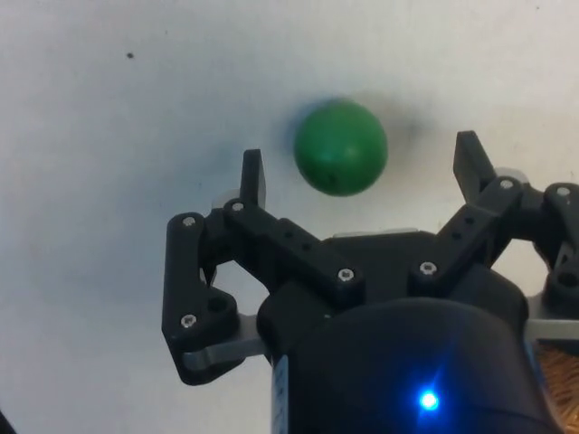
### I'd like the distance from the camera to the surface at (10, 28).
It's roughly 24.1 cm from the lens.

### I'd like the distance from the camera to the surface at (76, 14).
It's roughly 23.7 cm from the lens.

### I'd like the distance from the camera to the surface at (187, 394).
It's roughly 44.7 cm from the lens.

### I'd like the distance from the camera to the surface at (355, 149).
It's roughly 23.8 cm from the lens.

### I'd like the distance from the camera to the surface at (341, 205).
It's roughly 30.8 cm from the lens.

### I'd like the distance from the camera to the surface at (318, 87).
It's roughly 25.9 cm from the lens.

